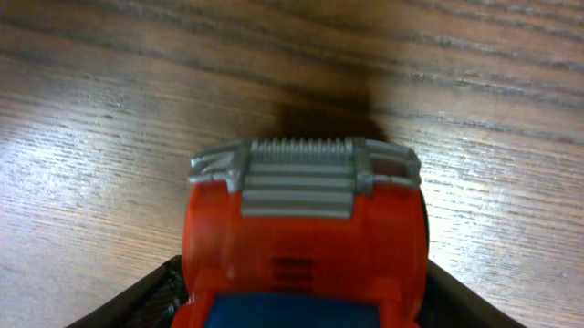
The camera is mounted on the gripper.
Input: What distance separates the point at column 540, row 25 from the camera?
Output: 7.3 cm
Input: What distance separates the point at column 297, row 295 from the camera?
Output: 6.7 cm
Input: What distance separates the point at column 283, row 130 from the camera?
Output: 9.3 cm
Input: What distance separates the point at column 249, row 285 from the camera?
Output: 6.7 cm
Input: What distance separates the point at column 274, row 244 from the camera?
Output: 6.7 cm
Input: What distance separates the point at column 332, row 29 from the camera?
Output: 7.8 cm
